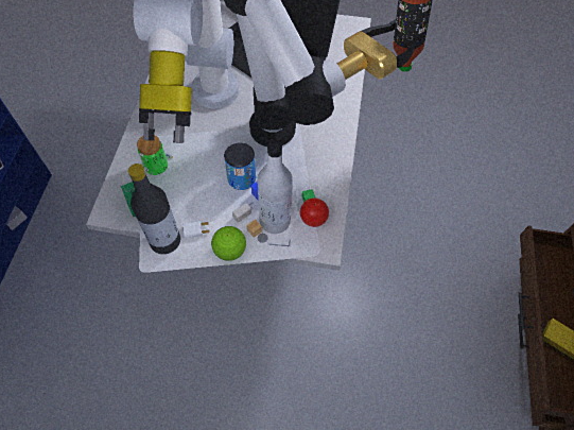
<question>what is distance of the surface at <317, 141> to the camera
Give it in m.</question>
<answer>roughly 1.4 m</answer>
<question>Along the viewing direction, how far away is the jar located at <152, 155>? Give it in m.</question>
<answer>roughly 1.2 m</answer>
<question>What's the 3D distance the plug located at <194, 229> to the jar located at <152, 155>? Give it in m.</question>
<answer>roughly 0.2 m</answer>
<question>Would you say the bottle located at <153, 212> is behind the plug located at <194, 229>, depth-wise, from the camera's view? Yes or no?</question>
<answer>no</answer>
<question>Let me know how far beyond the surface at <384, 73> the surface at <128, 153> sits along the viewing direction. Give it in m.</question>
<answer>roughly 0.3 m</answer>
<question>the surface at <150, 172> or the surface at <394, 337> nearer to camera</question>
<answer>the surface at <150, 172></answer>
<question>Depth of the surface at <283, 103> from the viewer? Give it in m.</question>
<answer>roughly 1.3 m</answer>
